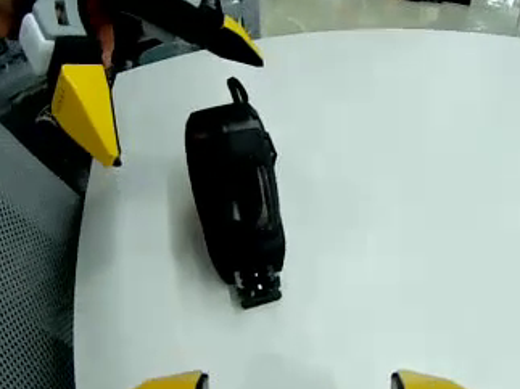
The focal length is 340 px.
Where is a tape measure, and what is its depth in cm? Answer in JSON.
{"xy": [235, 196], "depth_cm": 17.1}
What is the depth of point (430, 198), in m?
0.251
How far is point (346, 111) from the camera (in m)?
0.331
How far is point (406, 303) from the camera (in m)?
0.194
